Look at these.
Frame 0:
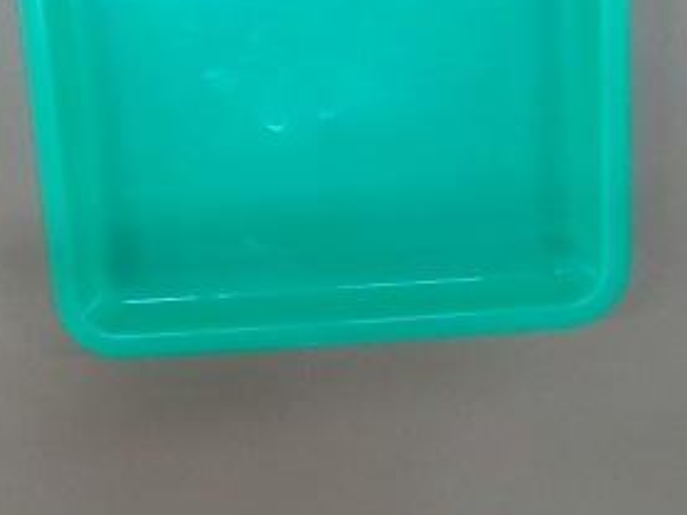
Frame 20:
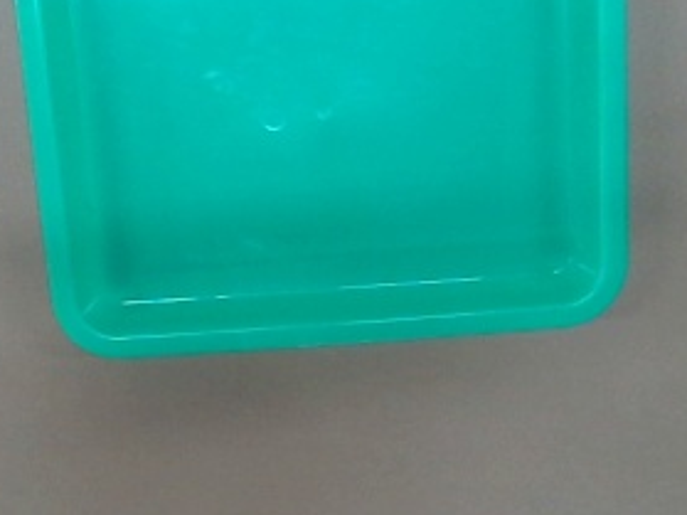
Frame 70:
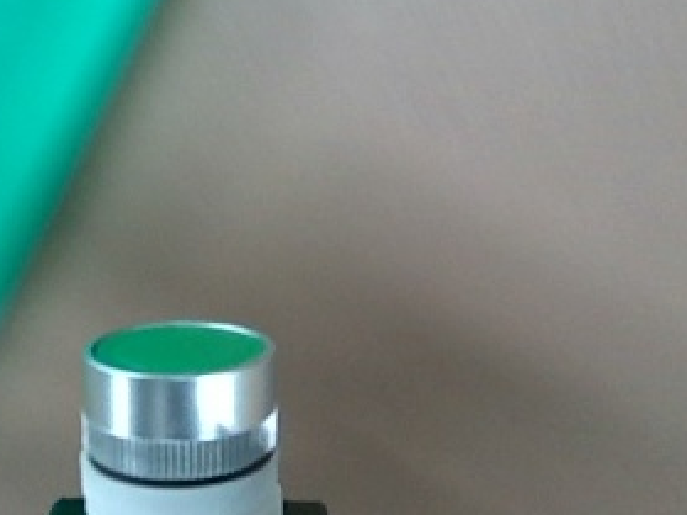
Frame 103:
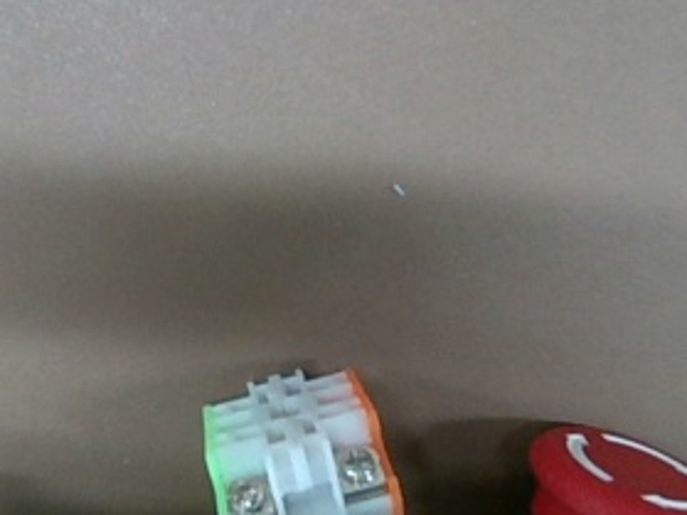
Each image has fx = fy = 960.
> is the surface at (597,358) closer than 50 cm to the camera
Yes
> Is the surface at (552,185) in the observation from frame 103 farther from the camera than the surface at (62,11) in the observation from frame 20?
No
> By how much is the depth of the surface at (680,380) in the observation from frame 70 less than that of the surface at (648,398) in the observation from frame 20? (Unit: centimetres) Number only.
36.0
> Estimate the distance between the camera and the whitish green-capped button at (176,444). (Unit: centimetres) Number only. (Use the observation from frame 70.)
12.7
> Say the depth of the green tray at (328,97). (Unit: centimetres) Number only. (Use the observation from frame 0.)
55.4
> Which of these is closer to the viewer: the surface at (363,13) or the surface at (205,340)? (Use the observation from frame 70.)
surface at (205,340)
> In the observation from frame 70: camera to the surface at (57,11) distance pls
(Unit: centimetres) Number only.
24.2
